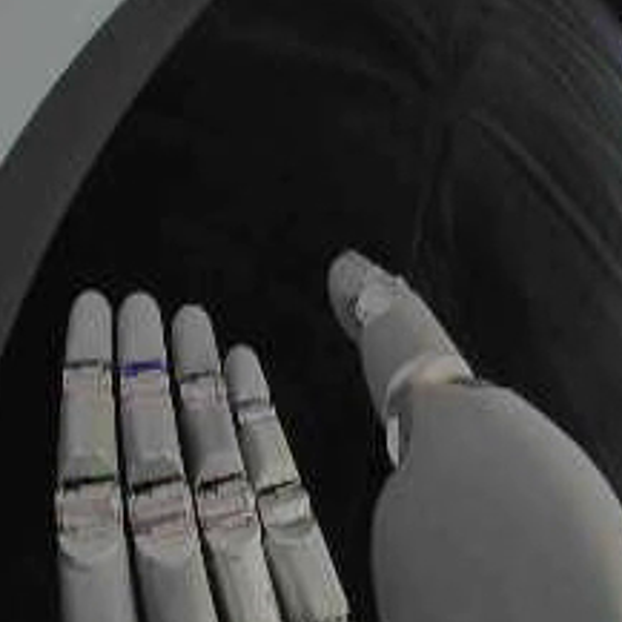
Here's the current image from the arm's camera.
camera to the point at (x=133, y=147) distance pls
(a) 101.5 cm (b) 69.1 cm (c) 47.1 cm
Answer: b
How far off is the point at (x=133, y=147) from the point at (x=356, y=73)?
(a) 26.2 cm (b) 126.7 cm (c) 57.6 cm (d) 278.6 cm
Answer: c
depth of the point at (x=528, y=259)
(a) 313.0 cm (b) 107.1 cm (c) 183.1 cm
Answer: b
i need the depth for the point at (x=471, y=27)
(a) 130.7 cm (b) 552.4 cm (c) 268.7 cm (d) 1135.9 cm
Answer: a
